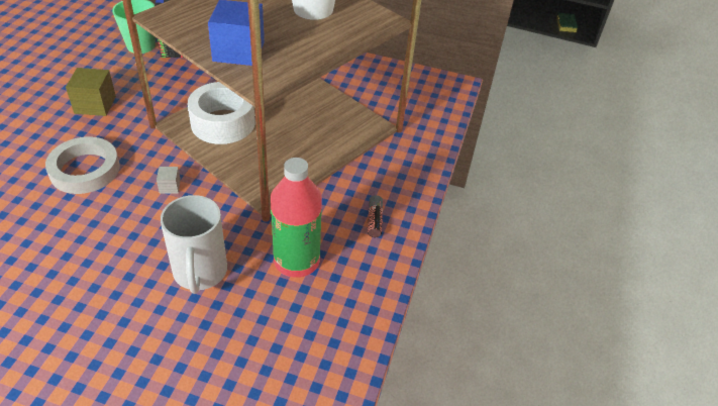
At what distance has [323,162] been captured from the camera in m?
1.076

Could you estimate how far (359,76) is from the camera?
1.262 m

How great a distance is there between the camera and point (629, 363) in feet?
5.108

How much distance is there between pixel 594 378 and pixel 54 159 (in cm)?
124.6

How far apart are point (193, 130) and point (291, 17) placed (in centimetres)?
26.5

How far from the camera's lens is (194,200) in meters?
0.865

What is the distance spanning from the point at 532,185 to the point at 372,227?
1124 mm

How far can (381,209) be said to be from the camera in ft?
3.260

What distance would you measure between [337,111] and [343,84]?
0.092m

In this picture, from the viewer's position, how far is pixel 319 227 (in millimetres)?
873

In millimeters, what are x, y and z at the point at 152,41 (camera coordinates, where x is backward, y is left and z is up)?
(-1270, 407, 318)

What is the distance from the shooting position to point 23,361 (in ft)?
2.607

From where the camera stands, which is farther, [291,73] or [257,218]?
[257,218]

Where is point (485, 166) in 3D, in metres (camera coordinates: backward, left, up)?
(-2.010, -0.388, 0.114)

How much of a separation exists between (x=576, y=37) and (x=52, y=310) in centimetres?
224.2

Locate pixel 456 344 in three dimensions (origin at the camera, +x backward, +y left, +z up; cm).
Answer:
(-155.8, -23.5, -34.1)

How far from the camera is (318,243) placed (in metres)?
0.894

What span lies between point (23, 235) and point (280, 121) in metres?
0.453

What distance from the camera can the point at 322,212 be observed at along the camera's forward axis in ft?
3.296
